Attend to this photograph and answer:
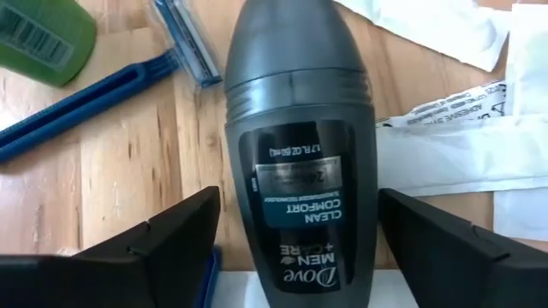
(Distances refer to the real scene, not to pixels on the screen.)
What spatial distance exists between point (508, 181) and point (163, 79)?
14.7 cm

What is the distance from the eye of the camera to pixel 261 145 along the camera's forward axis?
0.078m

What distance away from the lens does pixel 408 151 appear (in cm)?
11.0

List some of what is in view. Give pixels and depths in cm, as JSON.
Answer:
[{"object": "blue razor", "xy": [94, 98], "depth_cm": 11.6}, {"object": "green bottle", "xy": [43, 34], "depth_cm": 10.5}, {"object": "dark grey Dove deodorant", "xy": [300, 162], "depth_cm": 7.6}]

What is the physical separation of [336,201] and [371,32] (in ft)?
0.270

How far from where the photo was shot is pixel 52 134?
119 millimetres

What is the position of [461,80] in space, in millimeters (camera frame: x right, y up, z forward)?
(77, 31, 114)

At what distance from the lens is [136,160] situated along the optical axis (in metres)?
0.118

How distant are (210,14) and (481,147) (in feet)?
0.419

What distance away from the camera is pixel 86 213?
116 mm

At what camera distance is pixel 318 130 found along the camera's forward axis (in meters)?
0.075

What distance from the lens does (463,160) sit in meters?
0.107

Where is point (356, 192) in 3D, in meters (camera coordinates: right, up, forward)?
(0.023, -0.011, 0.080)

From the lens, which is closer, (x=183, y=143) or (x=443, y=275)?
(x=443, y=275)

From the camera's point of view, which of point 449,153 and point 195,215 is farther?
point 449,153

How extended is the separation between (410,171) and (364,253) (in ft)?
0.140

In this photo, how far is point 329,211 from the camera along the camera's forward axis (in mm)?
78

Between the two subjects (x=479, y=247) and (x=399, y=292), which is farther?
(x=399, y=292)
